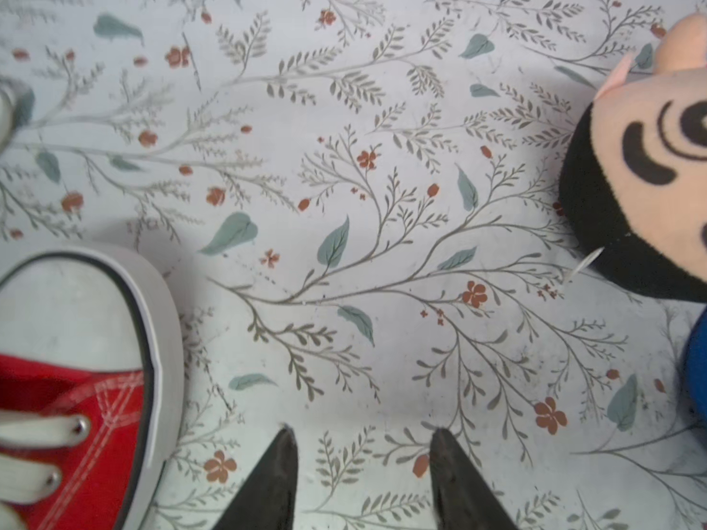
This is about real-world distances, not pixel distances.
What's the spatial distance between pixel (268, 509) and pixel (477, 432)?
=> 14 centimetres
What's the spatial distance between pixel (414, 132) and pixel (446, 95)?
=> 4 centimetres
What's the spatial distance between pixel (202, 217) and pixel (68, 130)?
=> 10 centimetres
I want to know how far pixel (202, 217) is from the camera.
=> 19 centimetres
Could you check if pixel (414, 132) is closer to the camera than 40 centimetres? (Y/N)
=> Y
